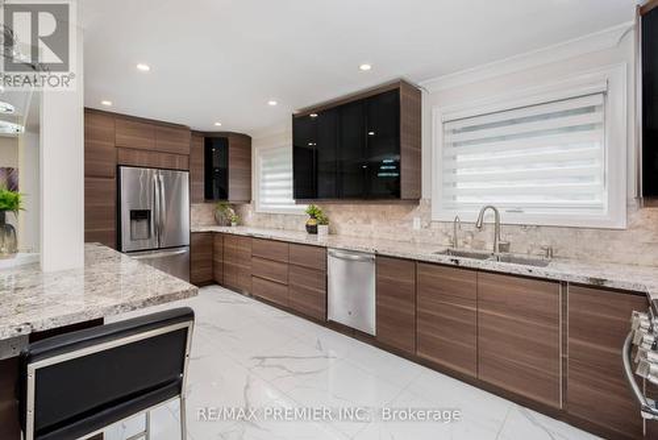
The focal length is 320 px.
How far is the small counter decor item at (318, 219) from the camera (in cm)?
411.3
